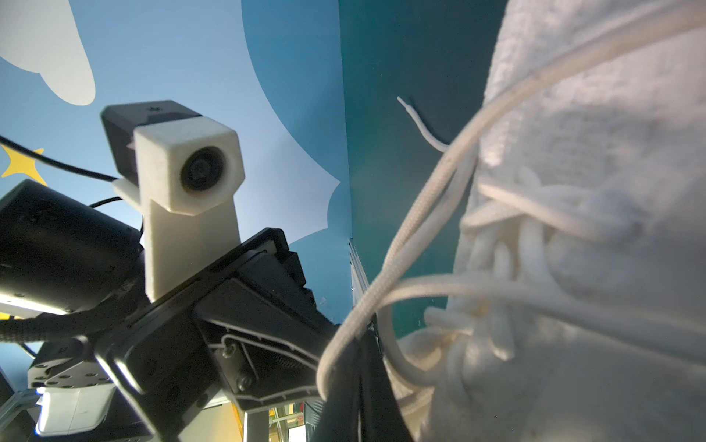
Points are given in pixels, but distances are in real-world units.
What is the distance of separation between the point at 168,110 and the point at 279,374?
12.5cm

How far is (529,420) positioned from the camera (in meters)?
0.07

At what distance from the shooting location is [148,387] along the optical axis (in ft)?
0.33

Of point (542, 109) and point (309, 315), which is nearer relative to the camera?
point (542, 109)

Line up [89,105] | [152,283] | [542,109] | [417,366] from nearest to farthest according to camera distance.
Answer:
[542,109], [417,366], [152,283], [89,105]

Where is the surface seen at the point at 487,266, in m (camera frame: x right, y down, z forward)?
(0.039, 0.017, 0.073)

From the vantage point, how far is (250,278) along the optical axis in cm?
12.3

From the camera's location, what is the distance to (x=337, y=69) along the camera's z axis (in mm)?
549

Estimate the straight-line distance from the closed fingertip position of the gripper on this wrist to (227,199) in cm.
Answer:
8.1

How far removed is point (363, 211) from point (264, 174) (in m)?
0.29

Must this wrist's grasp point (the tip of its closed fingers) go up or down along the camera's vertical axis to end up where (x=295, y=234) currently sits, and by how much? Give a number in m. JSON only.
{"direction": "down", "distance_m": 0.031}

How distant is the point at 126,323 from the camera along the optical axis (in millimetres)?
108

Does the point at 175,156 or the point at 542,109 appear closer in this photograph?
the point at 542,109

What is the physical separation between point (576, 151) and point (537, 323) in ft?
0.14

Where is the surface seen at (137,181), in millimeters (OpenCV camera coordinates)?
(-95, -9, 107)

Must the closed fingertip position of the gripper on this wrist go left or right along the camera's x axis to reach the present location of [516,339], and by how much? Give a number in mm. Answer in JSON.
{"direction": "right", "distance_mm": 44}

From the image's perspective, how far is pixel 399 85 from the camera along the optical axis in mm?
241

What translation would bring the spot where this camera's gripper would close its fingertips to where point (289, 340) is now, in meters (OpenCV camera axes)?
(-0.026, 0.001, 0.006)

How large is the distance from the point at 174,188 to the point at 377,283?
0.08 meters

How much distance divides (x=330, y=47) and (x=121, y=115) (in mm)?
520

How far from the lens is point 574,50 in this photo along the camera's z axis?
5.5 centimetres

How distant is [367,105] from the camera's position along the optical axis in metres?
0.37

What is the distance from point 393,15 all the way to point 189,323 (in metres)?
0.27

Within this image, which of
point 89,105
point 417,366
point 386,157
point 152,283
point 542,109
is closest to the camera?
point 542,109

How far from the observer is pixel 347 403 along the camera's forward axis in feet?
0.19

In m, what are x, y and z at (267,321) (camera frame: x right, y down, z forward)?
(-0.038, 0.047, 0.105)

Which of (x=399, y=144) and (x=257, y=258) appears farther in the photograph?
(x=399, y=144)
